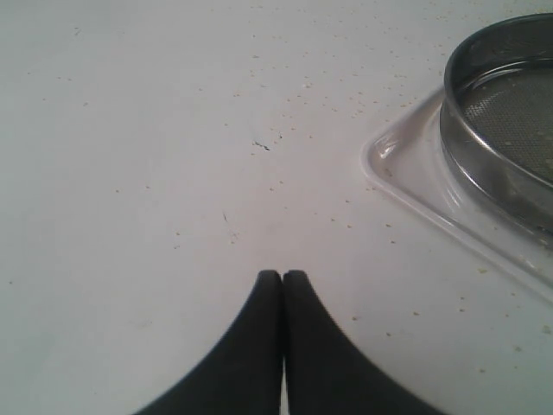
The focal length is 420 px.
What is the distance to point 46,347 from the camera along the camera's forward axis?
219 millimetres

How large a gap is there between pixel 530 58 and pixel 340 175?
19.4cm

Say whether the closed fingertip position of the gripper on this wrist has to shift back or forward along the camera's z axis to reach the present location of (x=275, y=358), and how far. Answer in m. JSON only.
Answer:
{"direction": "back", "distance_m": 0.043}

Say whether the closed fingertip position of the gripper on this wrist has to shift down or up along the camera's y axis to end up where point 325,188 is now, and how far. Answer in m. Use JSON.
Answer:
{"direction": "up", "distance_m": 0.032}

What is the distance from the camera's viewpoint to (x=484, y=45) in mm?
314

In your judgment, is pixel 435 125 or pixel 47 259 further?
pixel 435 125

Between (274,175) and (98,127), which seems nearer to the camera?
(274,175)

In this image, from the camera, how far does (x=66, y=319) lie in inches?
9.02

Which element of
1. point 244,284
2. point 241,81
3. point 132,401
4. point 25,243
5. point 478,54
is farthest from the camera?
point 241,81

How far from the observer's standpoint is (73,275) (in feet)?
0.812

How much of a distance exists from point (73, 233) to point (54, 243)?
0.039 ft

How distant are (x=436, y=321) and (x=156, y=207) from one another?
7.12 inches

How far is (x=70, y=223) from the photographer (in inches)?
10.74

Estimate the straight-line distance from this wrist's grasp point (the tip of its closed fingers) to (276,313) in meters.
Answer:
0.029

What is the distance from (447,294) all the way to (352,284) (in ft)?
0.167

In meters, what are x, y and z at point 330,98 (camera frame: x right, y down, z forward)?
(0.046, -0.074, 0.352)

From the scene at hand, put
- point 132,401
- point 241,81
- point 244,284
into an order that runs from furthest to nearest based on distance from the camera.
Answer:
point 241,81 → point 244,284 → point 132,401

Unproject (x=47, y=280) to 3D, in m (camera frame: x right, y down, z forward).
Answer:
(-0.130, 0.053, 0.246)

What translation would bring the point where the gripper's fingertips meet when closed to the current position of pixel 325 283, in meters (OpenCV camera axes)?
(0.027, 0.022, 0.121)

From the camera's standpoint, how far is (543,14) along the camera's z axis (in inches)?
12.81

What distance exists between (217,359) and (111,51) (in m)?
0.405

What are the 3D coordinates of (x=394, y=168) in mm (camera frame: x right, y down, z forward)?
(83, -14, 297)

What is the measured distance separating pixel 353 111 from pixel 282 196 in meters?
0.105

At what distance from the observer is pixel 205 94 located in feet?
1.190

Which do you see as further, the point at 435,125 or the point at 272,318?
the point at 435,125

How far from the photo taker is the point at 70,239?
264 mm

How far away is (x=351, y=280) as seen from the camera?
24.1 centimetres
